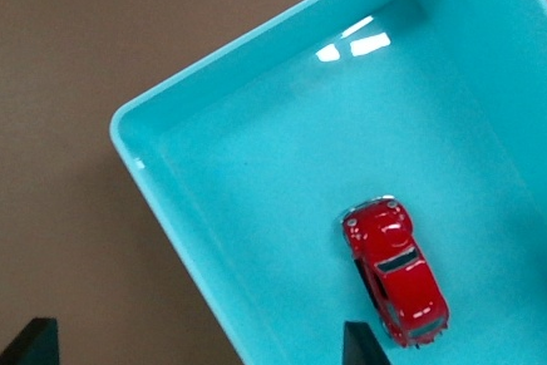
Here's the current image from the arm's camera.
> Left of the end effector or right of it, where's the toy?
Confirmed: right.
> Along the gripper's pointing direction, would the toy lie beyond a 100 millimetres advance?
yep
